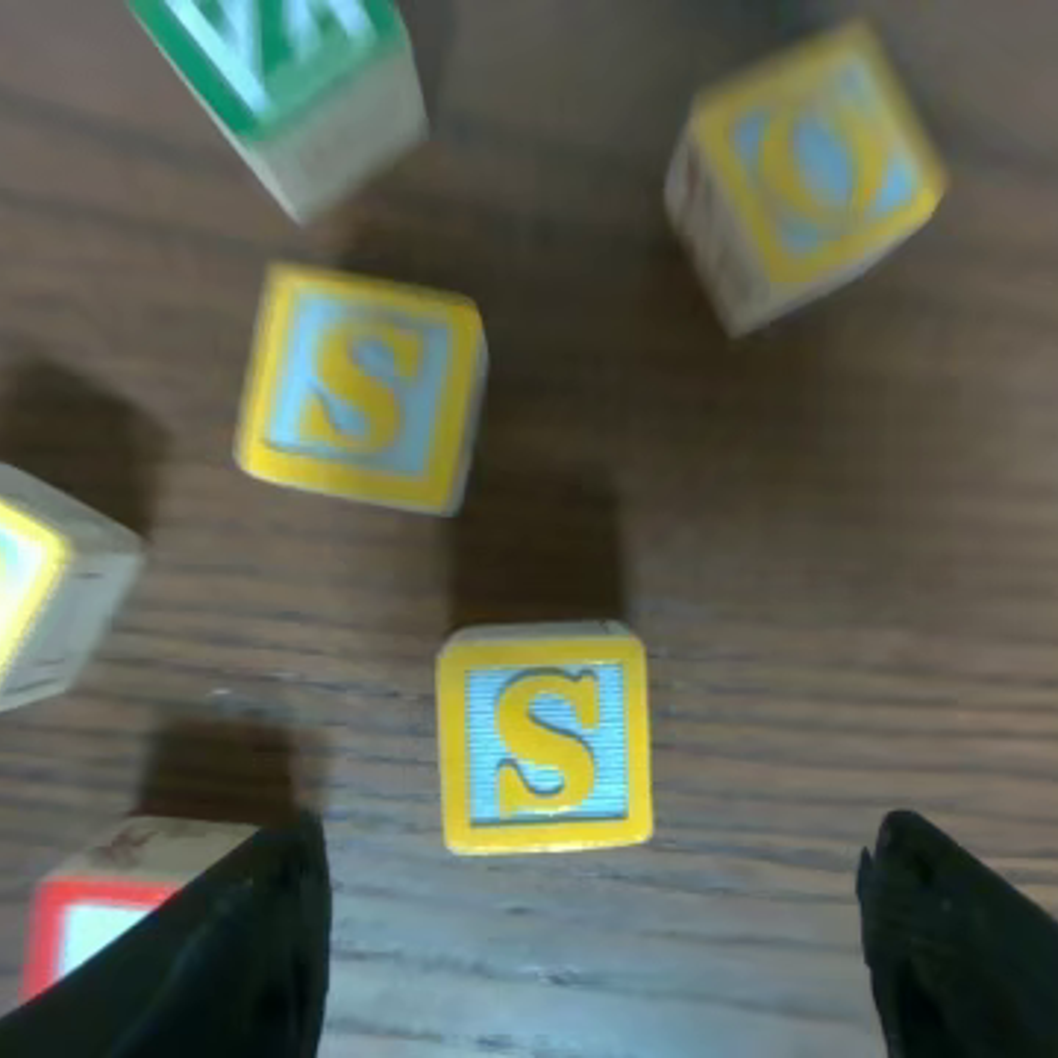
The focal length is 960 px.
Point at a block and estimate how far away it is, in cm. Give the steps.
Position in the image: (545, 783)
Opposite edges: (538, 623), (549, 850)
Apparent span = √((549 − 538)² + (850 − 623)²) = 227 px
Actual span ≈ 3.2 cm
Distance = focal length × actual span ÷ apparent span = 960 × 3.2 ÷ 227 = 13.5 cm
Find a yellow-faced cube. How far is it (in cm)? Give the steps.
Position in the image: (806, 180)
Opposite edges: (746, 72), (849, 277)
Apparent span = √((849 − 746)² + (277 − 72)²) = 229 px
Actual span ≈ 3.4 cm
Distance = focal length × actual span ÷ apparent span = 960 × 3.4 ÷ 229 = 14.3 cm
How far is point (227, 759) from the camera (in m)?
0.163
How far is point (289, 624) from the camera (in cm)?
16.4
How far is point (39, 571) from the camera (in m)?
0.132
